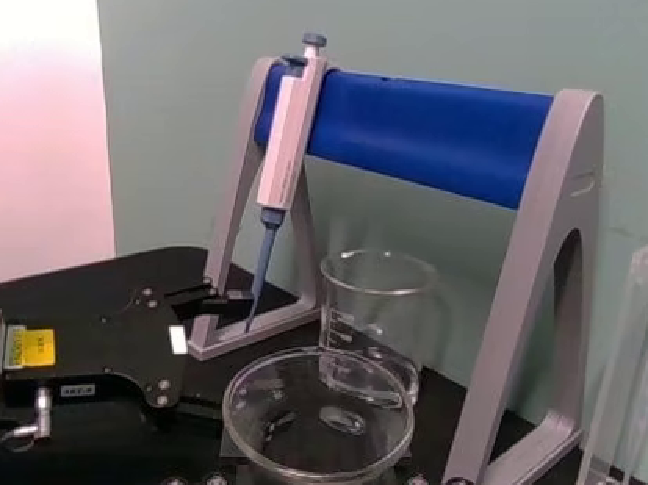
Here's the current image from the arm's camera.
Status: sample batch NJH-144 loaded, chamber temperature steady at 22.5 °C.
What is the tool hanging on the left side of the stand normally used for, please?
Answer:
Measuring and transferring small liquid volumes
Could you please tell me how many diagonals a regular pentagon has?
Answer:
A regular pentagon has five diagonals.
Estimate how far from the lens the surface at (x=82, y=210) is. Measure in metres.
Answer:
1.028
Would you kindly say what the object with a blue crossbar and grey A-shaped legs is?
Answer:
A stand or rack
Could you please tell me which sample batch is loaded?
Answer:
The loaded sample batch is NJH-144.
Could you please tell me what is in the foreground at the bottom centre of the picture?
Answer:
A clear glass beaker
